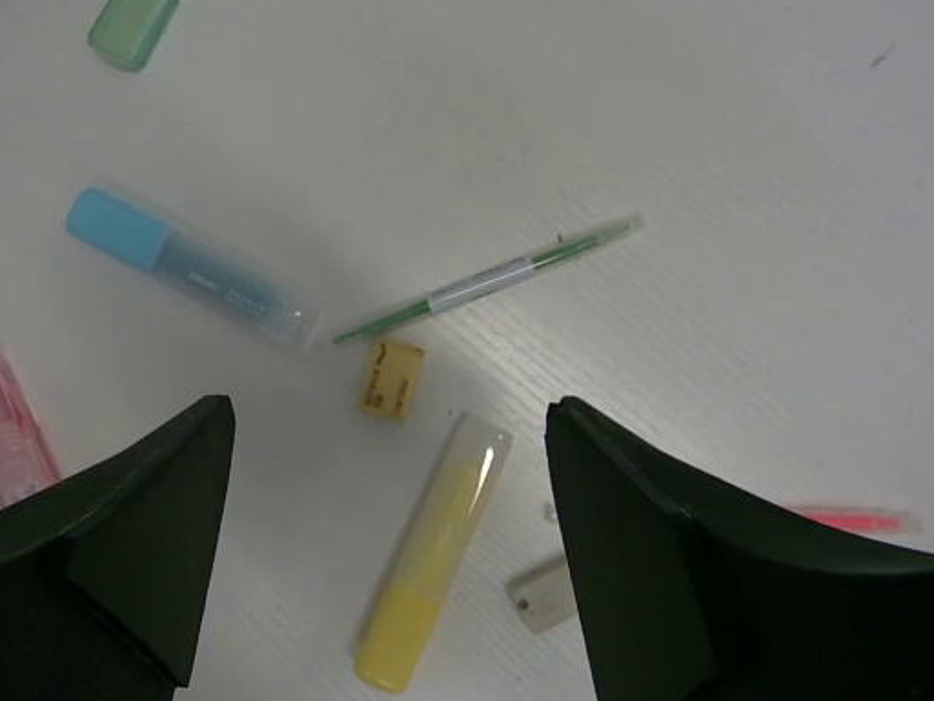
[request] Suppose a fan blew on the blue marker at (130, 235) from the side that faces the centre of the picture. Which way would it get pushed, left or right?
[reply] Left
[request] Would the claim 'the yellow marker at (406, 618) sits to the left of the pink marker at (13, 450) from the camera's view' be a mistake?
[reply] Yes
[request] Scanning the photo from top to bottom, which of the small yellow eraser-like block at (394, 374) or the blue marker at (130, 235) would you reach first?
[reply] The blue marker
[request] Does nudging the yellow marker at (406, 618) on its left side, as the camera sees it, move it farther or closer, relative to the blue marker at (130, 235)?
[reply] Farther
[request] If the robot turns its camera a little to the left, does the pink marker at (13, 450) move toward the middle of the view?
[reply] Yes
